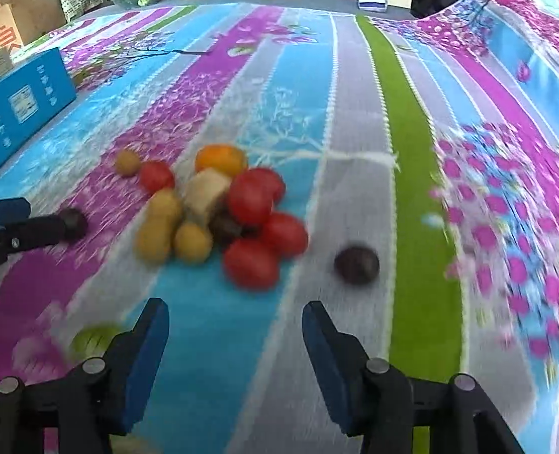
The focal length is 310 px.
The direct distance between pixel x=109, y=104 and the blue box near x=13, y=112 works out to 11.8 centimeters.
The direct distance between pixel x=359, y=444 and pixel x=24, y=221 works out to 20.2 centimeters.
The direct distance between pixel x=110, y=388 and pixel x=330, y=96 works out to 32.3 centimeters.
